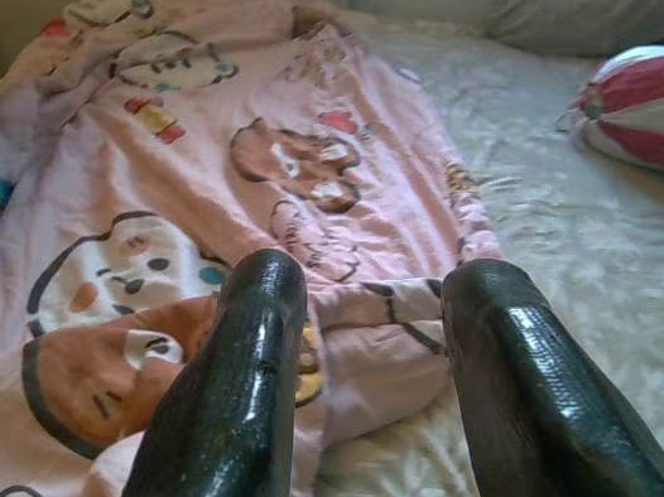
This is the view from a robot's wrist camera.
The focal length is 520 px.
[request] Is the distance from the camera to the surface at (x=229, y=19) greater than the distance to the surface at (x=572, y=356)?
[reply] yes
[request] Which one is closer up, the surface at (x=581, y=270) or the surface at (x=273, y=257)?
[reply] I'd say the surface at (x=273, y=257).
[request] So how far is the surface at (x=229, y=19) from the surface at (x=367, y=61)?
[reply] I get 27.1 centimeters.
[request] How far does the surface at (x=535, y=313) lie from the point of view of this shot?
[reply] About 7.4 centimeters.
